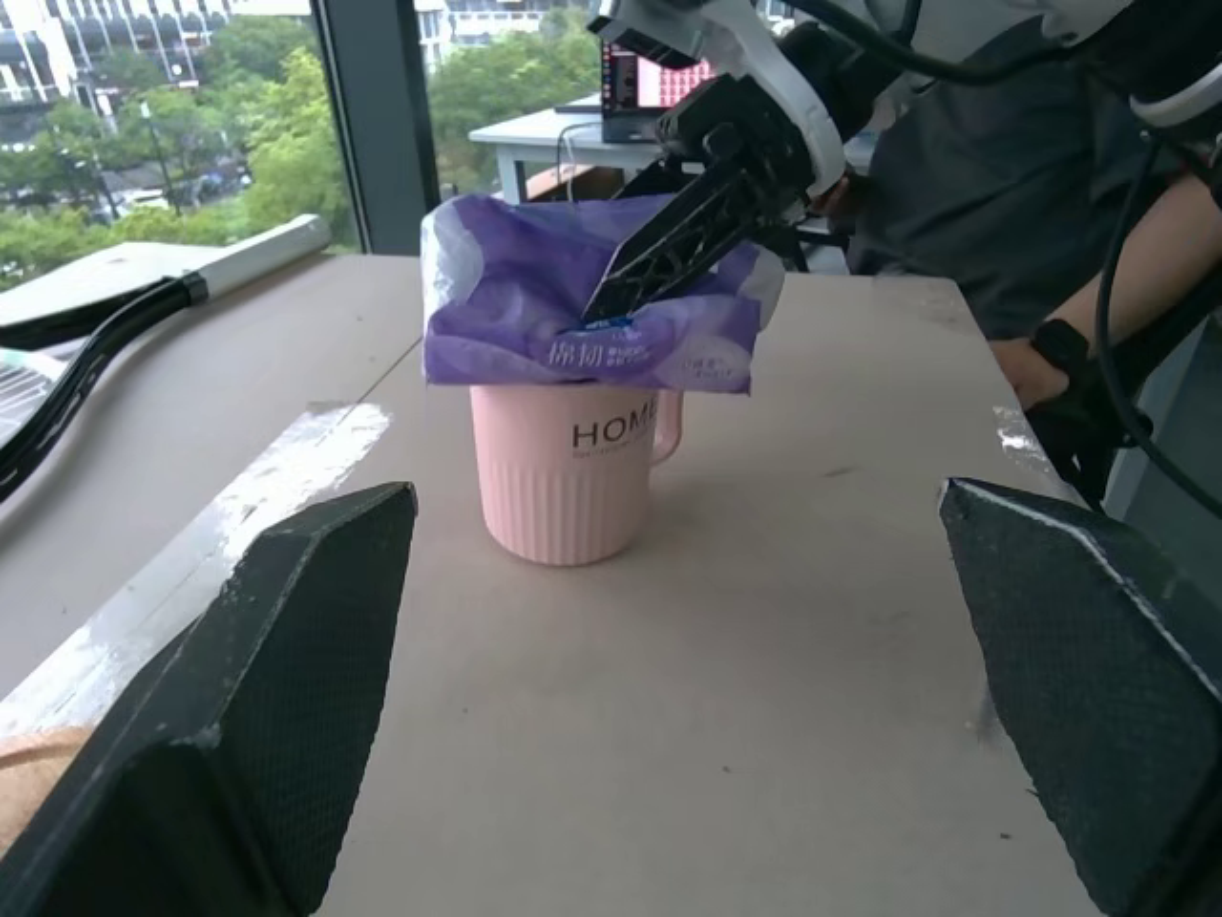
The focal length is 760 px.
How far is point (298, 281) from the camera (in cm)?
63.0
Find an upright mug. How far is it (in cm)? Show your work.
Pixel: (571, 474)
Opposite edges: (477, 477), (649, 474)
Span in the image = sqrt((649 - 477)**2 + (477 - 474)**2) = 172 px
Actual span ~ 7.2 cm
Depth = focal length * actual span / span in the image = 760 * 7.2 / 172 = 31.8 cm
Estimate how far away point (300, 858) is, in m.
0.067
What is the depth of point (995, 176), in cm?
85.9
